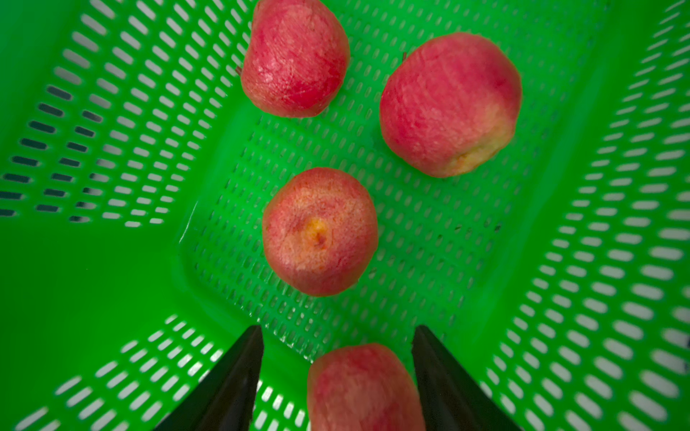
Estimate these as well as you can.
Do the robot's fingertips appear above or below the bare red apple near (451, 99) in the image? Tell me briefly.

In the image, the robot's fingertips are below the bare red apple near (451, 99).

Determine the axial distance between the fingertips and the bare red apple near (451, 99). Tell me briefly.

4 cm.

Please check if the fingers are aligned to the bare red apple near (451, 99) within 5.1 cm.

no

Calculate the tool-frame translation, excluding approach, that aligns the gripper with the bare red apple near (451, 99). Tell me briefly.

It's 4 cm to the right and 8 cm up.

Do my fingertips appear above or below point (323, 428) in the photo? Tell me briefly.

The fingertips appear above point (323, 428) in the photo.

